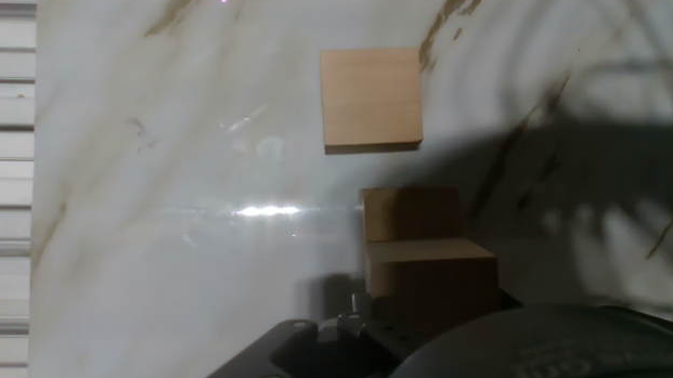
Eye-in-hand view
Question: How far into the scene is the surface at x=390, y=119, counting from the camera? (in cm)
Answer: 24.4

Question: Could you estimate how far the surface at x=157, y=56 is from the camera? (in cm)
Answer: 29.0

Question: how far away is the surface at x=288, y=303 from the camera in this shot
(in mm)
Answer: 288

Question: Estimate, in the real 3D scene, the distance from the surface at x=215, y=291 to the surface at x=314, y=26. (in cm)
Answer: 16.7

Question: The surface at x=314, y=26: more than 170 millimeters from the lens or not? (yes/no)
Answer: yes

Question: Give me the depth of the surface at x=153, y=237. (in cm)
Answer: 28.7

